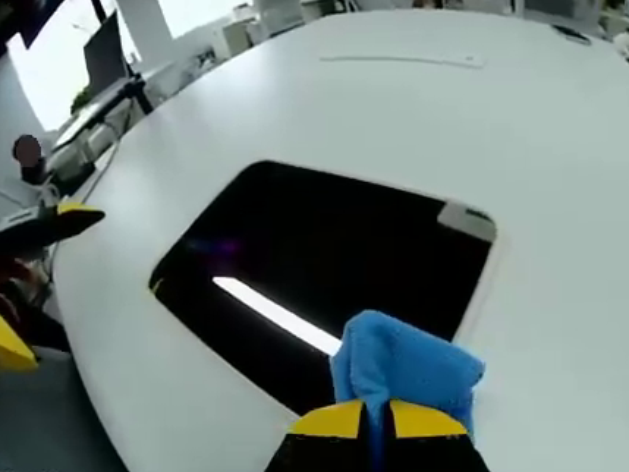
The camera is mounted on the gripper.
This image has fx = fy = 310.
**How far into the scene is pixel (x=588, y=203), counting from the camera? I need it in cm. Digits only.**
16.0

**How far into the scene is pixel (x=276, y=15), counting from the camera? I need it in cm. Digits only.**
284.6

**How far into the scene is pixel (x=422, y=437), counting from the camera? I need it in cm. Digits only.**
7.0

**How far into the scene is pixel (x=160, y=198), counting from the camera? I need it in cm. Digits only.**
33.3

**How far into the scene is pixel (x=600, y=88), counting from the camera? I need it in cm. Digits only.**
26.5

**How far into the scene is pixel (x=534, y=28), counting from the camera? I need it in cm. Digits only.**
51.1

